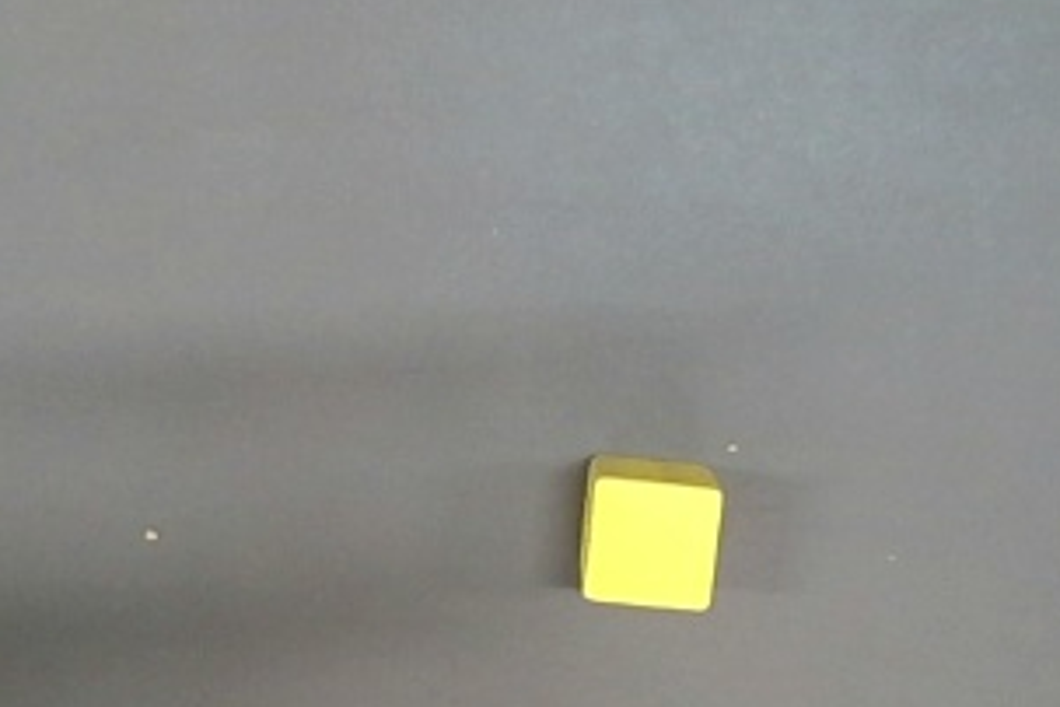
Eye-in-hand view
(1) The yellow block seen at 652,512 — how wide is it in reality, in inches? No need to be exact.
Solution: ~2 inches
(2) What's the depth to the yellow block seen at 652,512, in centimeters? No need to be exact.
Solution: ~52 centimeters
